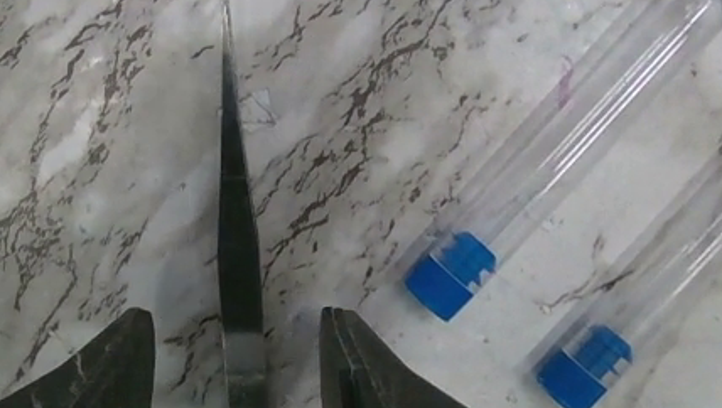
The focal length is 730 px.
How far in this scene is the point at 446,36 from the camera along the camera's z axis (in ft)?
0.495

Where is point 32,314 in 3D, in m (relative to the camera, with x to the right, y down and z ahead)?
(-0.071, 0.024, 0.151)

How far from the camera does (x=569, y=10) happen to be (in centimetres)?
15.3

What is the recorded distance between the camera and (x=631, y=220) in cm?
16.6

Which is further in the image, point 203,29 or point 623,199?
point 623,199

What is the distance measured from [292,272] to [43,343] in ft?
0.188

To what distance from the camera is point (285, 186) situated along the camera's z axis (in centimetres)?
15.3

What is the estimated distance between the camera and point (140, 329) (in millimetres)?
123

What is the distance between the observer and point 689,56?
0.159m

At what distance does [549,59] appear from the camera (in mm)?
155

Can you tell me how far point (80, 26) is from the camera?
14.0 cm

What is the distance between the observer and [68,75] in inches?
5.56

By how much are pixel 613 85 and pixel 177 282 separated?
0.100m

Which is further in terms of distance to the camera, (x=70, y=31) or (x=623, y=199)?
(x=623, y=199)

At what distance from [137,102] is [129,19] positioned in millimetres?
16

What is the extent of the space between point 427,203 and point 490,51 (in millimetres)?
33

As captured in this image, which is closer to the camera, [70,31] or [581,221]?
[70,31]

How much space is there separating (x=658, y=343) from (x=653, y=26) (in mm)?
71

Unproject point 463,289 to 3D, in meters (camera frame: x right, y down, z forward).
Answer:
(0.020, 0.018, 0.152)

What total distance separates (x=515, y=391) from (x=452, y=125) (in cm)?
6.4

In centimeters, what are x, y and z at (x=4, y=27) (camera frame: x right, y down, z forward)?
(-7.0, -3.5, 13.7)
